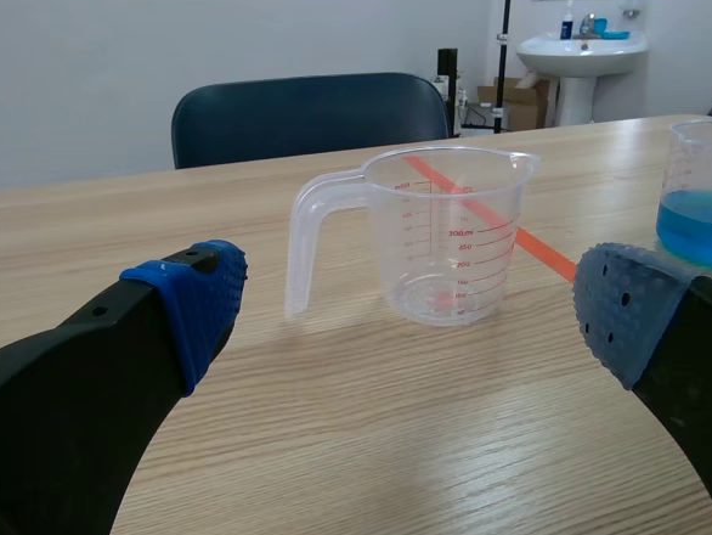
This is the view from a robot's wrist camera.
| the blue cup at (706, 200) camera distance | 30.5 centimeters |
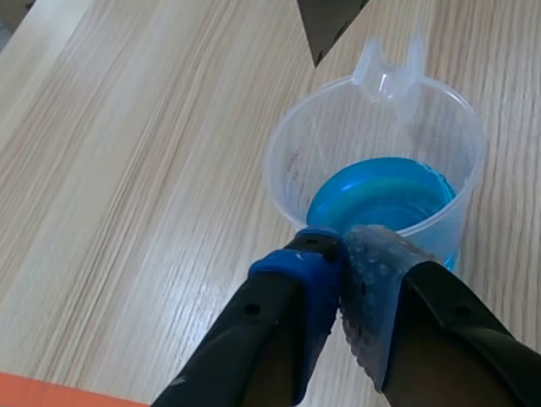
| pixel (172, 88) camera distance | 43.8 centimeters |
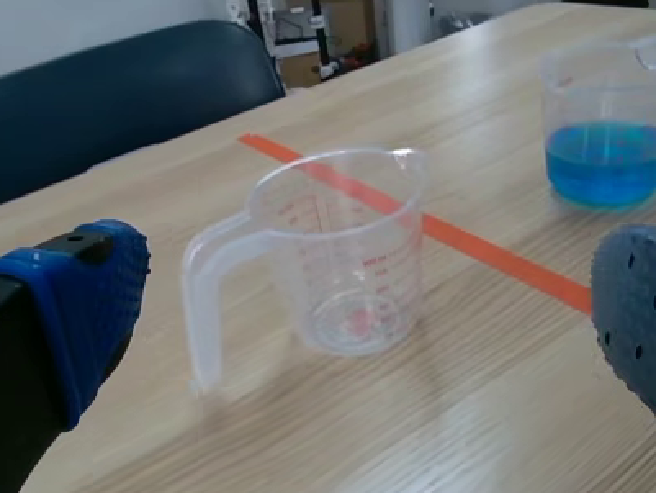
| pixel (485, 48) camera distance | 78.5 centimeters |
